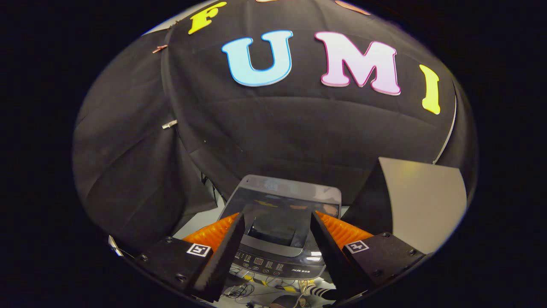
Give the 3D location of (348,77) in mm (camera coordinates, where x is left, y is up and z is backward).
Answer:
(-273, 365, -398)

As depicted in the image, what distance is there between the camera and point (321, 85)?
0.459 m

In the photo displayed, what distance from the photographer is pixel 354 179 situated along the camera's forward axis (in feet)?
2.449

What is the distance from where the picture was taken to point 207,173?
106.2 cm

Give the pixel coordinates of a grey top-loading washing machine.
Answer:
(282, 256)

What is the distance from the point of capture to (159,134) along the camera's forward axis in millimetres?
643

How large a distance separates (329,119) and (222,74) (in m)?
0.550

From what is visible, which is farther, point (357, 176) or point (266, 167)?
point (266, 167)

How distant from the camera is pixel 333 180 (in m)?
0.799

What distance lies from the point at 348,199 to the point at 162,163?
4.465 ft

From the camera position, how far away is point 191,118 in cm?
73.0

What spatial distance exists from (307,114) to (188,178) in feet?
3.412

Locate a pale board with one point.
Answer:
(423, 201)

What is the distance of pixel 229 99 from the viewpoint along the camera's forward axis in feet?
1.963

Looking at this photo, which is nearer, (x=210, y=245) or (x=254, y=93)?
(x=210, y=245)

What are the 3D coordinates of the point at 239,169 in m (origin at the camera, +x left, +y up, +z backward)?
(0.265, -0.081, -0.970)

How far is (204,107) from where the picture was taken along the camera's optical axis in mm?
658

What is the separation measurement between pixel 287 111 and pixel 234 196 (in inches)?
17.87

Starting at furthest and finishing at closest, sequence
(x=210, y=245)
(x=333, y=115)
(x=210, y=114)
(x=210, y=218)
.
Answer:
(x=210, y=218) > (x=210, y=114) > (x=333, y=115) > (x=210, y=245)
